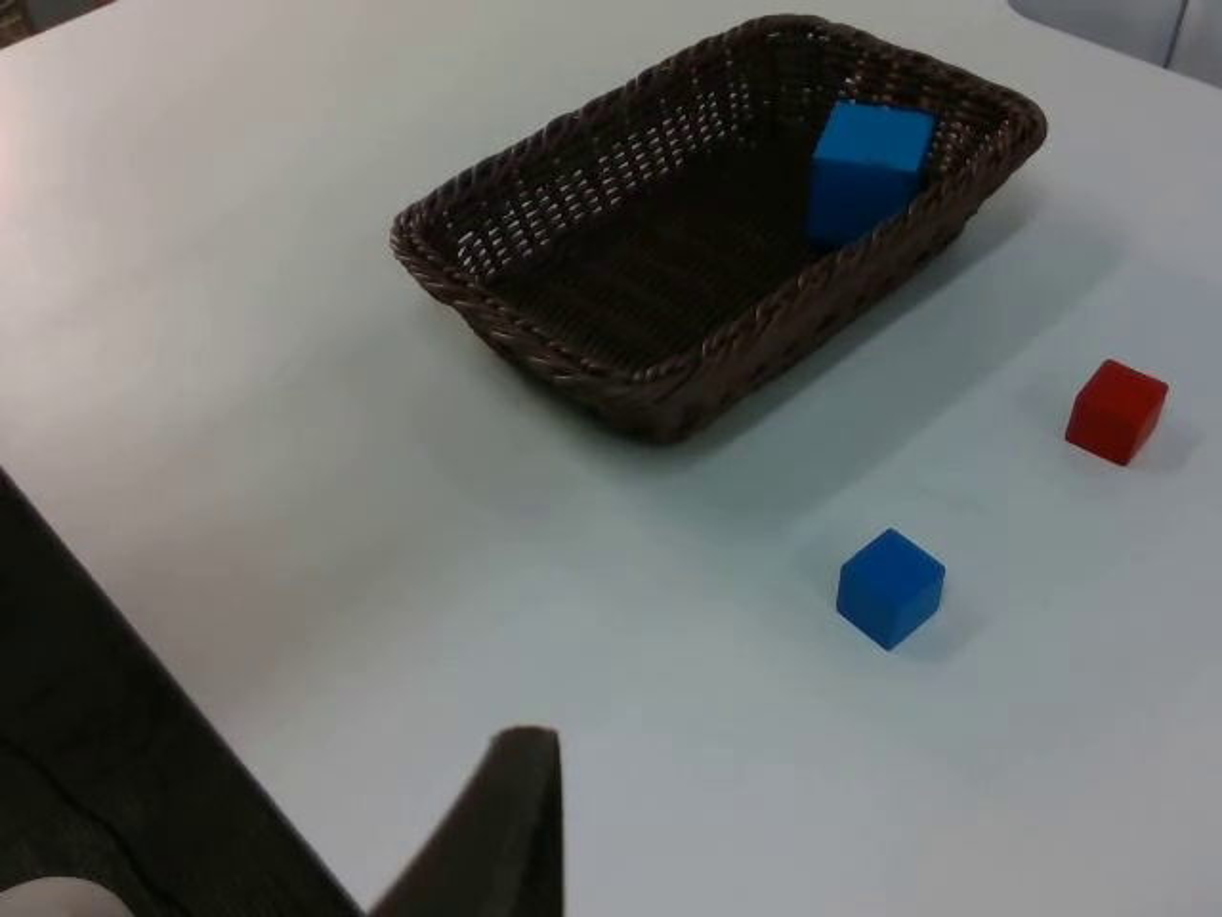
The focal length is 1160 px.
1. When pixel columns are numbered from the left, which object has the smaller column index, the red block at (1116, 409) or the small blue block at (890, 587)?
the small blue block
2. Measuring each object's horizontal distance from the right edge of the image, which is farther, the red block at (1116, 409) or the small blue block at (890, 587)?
the small blue block
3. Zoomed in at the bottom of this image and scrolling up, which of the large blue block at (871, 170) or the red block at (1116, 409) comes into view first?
the red block
